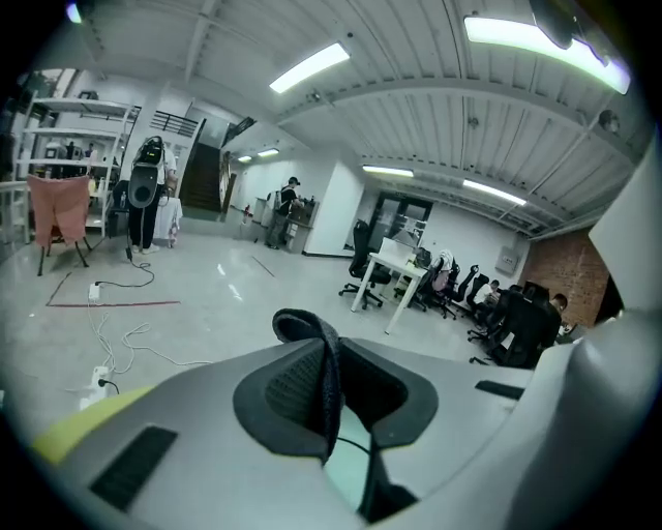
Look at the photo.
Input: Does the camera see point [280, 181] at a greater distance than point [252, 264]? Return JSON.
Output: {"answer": true}
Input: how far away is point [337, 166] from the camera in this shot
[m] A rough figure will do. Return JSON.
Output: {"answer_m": 3.4}
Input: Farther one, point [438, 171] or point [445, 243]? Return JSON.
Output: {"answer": "point [445, 243]"}
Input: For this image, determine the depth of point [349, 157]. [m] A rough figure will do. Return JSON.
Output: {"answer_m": 3.5}
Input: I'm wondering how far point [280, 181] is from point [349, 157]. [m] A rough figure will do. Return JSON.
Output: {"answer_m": 2.1}
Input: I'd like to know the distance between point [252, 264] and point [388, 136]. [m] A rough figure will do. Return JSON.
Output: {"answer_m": 3.4}
